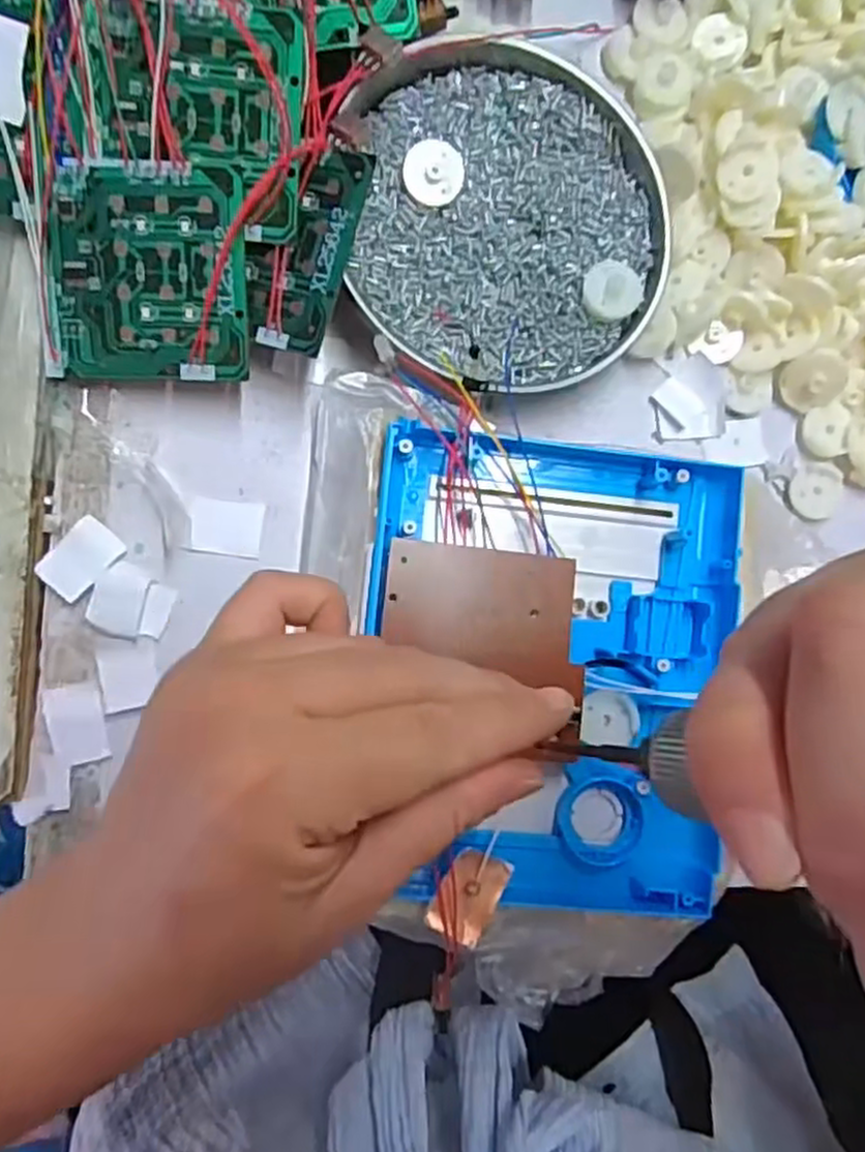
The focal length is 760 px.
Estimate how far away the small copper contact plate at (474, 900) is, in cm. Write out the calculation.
Edges: (490, 857), (449, 942)
Physical size ≈ 3.2 cm
Size in pixels = √((490 - 449)² + (942 - 857)²) = 94 px
Distance = focal length × physical size / size in pixels = 760 × 3.2 / 94 = 25.9 cm
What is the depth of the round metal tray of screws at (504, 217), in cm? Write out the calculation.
Edges: (511, 38), (511, 396)
Physical size ≈ 14.1 cm
Size in pixels = 396 - 38 = 358 px
Distance = focal length × physical size / size in pixels = 760 × 14.1 / 358 = 29.9 cm
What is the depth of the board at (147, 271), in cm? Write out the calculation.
Edges: (147, 161), (147, 380)
Physical size ≈ 7.8 cm
Size in pixels = 380 - 161 = 219 px
Distance = focal length × physical size / size in pixels = 760 × 7.8 / 219 = 27.1 cm
